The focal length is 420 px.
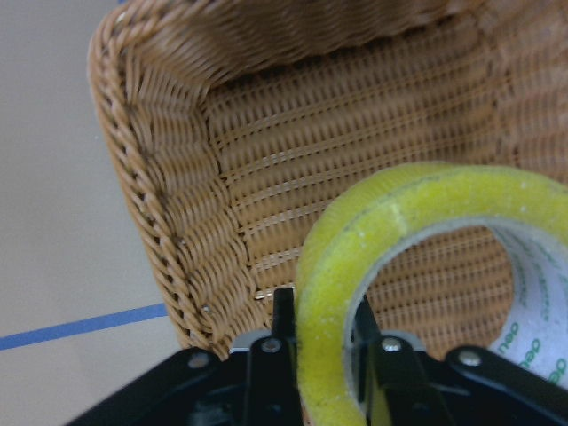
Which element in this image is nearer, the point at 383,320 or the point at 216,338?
the point at 216,338

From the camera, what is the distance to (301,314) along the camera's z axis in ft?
0.402

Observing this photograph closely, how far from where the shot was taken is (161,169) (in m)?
0.202

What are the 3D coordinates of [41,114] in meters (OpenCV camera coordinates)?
(-0.162, -0.063, 0.268)

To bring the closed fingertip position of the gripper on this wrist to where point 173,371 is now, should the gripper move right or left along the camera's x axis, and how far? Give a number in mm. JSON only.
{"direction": "left", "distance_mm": 40}

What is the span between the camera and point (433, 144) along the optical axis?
9.81 inches

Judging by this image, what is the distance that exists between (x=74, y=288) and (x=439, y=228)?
27.5cm

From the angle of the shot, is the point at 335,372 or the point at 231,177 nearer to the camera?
the point at 335,372

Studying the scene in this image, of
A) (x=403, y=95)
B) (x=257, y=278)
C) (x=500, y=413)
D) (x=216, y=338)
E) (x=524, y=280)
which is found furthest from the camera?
(x=257, y=278)

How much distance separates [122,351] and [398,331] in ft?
0.837

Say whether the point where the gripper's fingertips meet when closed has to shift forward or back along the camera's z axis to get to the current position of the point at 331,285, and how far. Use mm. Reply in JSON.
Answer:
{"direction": "back", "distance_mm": 39}

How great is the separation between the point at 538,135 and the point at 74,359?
348 mm

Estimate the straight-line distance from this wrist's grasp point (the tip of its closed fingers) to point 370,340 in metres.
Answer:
0.044

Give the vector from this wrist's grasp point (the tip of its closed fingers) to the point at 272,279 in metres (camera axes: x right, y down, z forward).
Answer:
(-0.023, 0.005, 0.108)

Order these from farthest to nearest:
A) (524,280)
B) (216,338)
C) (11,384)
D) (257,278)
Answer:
(11,384), (257,278), (216,338), (524,280)

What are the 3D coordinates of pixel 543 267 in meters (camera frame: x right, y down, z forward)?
(0.091, 0.020, 0.149)

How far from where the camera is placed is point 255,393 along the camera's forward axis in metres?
0.085

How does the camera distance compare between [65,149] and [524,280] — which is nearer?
[524,280]

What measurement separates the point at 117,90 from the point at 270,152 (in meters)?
0.097

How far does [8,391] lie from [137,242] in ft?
0.545

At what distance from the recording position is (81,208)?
0.285 meters

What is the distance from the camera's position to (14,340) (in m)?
0.310

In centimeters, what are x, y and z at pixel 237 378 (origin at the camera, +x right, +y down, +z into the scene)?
(-1.2, 3.6, 9.0)

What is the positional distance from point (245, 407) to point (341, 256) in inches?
2.01

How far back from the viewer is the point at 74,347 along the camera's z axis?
12.33 inches

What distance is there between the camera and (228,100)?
242 mm

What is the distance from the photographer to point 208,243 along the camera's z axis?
0.229 meters
